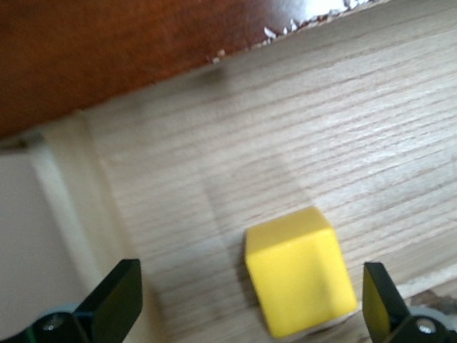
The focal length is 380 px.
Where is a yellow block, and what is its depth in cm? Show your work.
Pixel: (294, 259)
Edge pixels: (280, 218), (316, 324)
Size in pixels = √((316 - 280)² + (324 - 218)²) = 112 px
Physical size ≈ 6.4 cm
Depth = focal length · physical size / size in pixels = 380 · 6.4 / 112 = 21.7 cm
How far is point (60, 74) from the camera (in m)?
0.153
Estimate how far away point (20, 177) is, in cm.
24.3
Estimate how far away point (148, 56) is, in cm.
15.4
